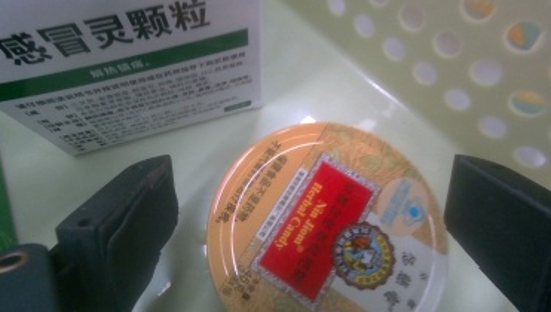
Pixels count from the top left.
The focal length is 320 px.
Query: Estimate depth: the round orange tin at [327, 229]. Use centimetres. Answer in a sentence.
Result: The distance between the lens and the round orange tin at [327, 229] is 9.2 cm.
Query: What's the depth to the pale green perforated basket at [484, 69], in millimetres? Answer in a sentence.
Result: The camera is separated from the pale green perforated basket at [484, 69] by 100 mm.
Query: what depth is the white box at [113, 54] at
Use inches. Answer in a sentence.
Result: The distance between the lens and the white box at [113, 54] is 3.2 in.
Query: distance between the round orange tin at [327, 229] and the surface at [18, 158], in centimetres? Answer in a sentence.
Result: The direct distance between the round orange tin at [327, 229] and the surface at [18, 158] works out to 11.6 cm.
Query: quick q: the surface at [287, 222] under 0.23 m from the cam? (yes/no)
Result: yes
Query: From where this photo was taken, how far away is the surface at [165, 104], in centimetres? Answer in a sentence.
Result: Seen from the camera, the surface at [165, 104] lies at a depth of 10.7 cm.
